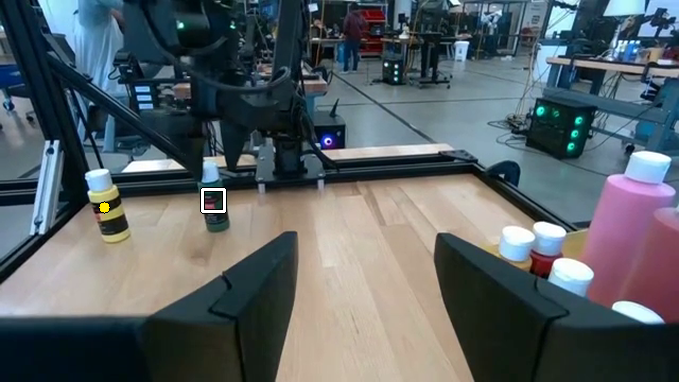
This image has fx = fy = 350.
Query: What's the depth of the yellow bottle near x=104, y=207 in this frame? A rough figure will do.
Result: 453mm
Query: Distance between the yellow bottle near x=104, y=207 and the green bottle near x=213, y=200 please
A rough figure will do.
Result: 139mm
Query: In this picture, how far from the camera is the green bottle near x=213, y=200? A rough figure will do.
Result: 481mm
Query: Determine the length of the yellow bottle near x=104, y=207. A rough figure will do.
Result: 100mm
